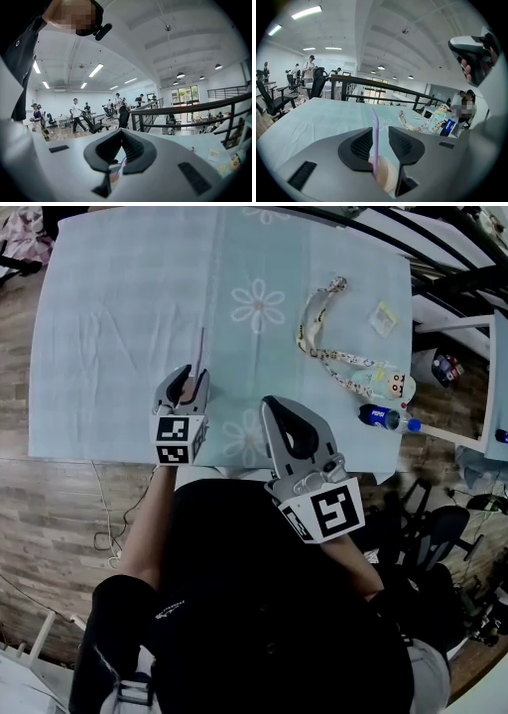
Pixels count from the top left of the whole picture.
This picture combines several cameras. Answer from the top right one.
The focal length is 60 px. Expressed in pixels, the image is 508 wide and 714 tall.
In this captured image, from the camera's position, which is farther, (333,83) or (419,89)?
(419,89)

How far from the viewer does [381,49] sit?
11.877ft

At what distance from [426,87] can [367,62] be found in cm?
703.6

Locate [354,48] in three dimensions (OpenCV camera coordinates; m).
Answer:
(-2.114, -3.981, 3.566)

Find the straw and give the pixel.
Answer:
(376, 136)

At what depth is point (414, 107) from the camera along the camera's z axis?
1.216m

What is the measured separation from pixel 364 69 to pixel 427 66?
6.613 metres

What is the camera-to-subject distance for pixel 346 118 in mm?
329

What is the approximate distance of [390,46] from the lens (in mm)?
3058

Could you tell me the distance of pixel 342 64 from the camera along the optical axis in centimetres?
386.2

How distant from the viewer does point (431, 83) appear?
13.764 feet

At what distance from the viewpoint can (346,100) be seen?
2.428 feet

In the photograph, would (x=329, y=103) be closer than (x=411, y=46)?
Yes

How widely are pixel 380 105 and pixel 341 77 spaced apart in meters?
0.576

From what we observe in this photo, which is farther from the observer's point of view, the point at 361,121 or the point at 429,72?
the point at 429,72

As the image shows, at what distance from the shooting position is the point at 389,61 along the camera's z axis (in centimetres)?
532.2

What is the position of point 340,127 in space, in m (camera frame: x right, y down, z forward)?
(-0.206, 0.144, 0.249)

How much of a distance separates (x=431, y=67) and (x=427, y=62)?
977mm
